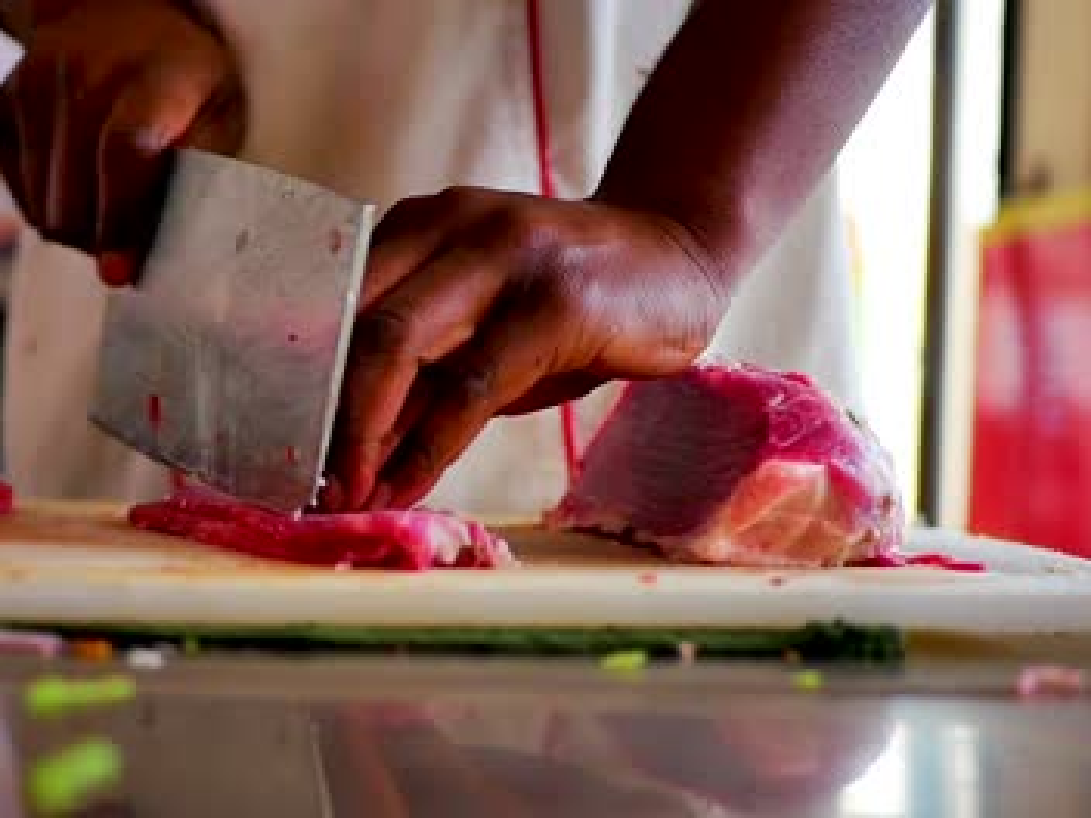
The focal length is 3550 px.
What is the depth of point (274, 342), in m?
1.48
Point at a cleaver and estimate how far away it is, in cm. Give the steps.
Pixel: (237, 329)
Opposite edges: (209, 484), (265, 168)
Size in the image = √((265 - 209)² + (484 - 168)²) = 321 px
Real size ≈ 13.8 cm
Distance from the camera = focal length · real size / size in the image = 3550 · 13.8 / 321 = 152.6 cm
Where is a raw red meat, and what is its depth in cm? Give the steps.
Pixel: (326, 534)
Opposite edges: (131, 515), (509, 553)
Size in the image = √((509 - 131)² + (553 - 515)²) = 380 px
Real size ≈ 15.5 cm
Distance from the camera = focal length · real size / size in the image = 3550 · 15.5 / 380 = 144.8 cm
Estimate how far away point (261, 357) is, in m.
1.50
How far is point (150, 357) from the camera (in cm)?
165.4
